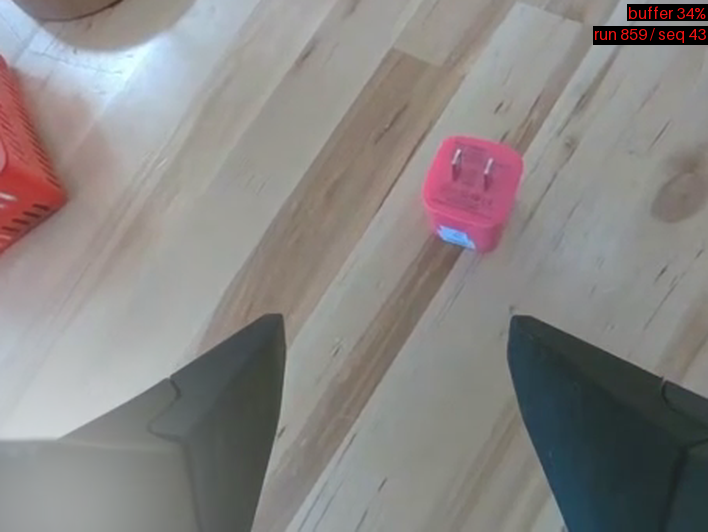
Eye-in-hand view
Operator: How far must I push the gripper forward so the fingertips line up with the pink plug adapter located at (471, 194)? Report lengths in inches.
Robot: 3.7 inches
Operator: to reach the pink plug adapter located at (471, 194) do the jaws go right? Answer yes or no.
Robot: Yes
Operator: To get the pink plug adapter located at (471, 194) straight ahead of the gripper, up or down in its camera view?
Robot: Up
